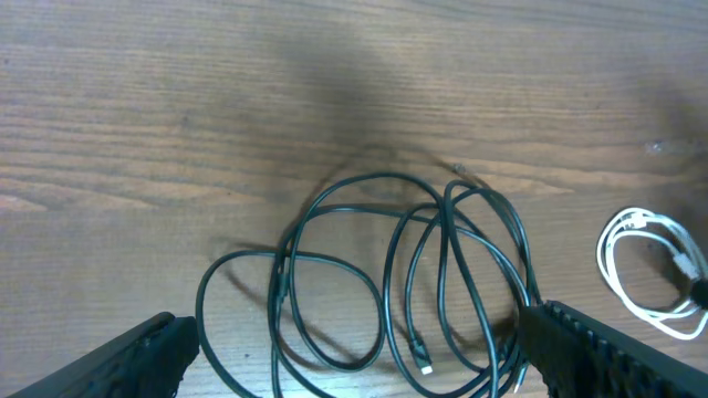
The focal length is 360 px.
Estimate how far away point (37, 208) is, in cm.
26.3
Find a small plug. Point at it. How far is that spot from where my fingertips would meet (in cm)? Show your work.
Where the fingertips would meet: pixel (353, 326), depth ≈ 9.5 cm
Small plug: pixel (422, 357), depth ≈ 27.9 cm
Forward = object depth - fingertip depth = 27.9 - 9.5 = 18.4 cm
Right of the fingertips ≈ 5.2 cm
Down from the fingertips ≈ 8.9 cm
Total distance = √(forward² + right² + down²) = √(18.4² + 5.2² + 8.9²) = 21.1 cm
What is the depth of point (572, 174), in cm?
34.8
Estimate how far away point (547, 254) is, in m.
0.322
